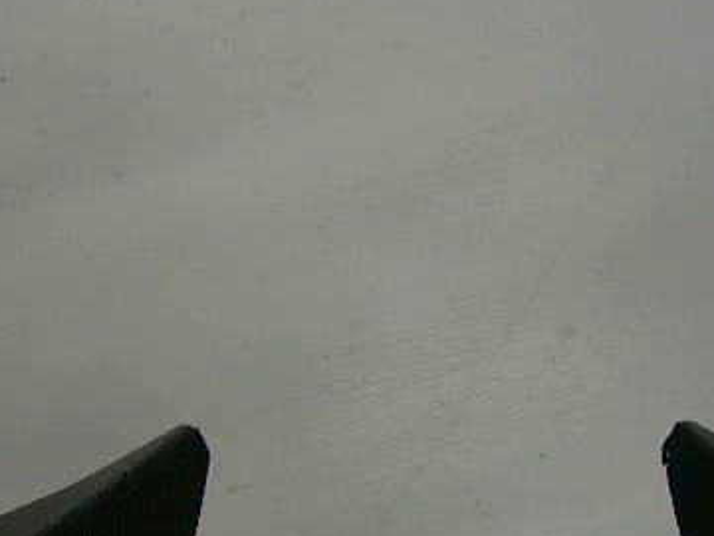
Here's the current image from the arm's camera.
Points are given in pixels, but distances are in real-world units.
The vector from the point at x=104, y=507 to the point at x=80, y=290 has a length of 10.0 in.
The point at x=50, y=171 has a depth from the camera of 14.4 in.
The scene depth at the point at x=574, y=407 is 12.3 in.
The z-distance from the camera to the point at x=80, y=290 is 13.7 in.
In the depth comparison of the point at x=562, y=278 and the point at x=199, y=479, the closer one is the point at x=199, y=479.
The point at x=322, y=481 is at a depth of 12.3 in.
The camera is separated from the point at x=104, y=507 by 4.3 in.
